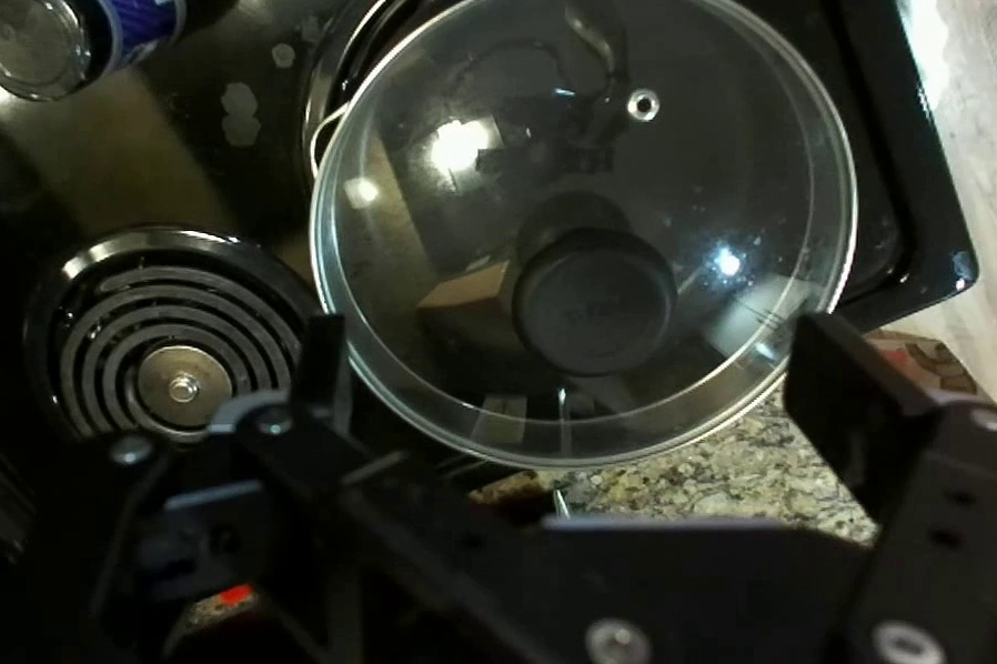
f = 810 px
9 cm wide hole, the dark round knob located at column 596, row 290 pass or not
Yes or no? Yes.
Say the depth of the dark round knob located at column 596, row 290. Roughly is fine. 26 cm, roughly.
